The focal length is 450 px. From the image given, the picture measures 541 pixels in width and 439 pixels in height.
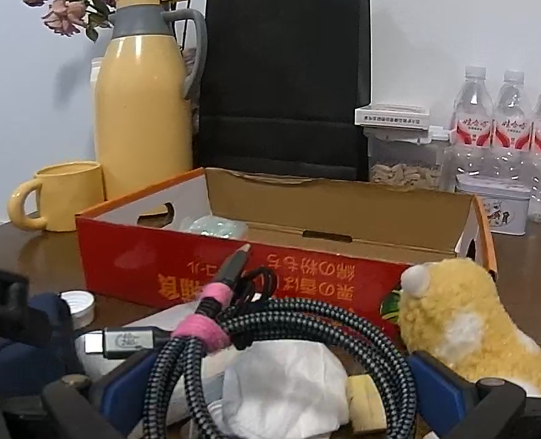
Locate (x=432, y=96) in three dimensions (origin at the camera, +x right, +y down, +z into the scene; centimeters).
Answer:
(25.9, -20.1, 68.0)

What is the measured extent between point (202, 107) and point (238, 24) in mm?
146

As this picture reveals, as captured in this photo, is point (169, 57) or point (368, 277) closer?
point (368, 277)

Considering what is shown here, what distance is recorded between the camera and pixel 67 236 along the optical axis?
1.782ft

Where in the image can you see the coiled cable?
(284, 358)

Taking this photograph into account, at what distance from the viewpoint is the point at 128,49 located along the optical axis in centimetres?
56.8

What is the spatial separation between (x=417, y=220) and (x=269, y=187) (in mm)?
175

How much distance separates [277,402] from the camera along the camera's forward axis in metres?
0.206

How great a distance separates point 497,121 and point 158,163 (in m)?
0.497

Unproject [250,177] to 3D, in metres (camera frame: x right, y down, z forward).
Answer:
(-0.024, -0.051, 0.542)

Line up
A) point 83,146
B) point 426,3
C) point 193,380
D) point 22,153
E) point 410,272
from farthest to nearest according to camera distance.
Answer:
1. point 22,153
2. point 83,146
3. point 426,3
4. point 410,272
5. point 193,380

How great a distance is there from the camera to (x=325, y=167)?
0.650 m

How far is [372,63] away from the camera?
0.700 meters

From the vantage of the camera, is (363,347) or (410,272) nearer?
(363,347)

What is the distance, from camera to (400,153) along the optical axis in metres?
0.599

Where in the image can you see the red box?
(284,279)

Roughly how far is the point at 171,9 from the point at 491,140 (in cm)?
51.5

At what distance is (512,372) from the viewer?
178mm

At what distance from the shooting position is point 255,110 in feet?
2.218
